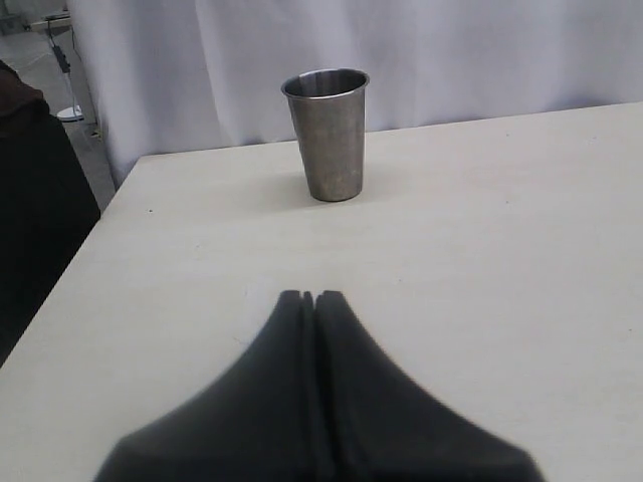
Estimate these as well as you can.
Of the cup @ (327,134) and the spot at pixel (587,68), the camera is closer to the cup @ (327,134).
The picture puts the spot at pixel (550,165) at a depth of 22 inches.
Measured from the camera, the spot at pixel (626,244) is 17 inches away.
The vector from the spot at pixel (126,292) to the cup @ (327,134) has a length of 9 inches.
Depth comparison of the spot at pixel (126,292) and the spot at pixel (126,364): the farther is the spot at pixel (126,292).
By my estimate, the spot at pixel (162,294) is 17 inches from the camera.
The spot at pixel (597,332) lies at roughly 14 inches from the camera.
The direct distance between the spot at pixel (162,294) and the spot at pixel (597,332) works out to 14 inches.
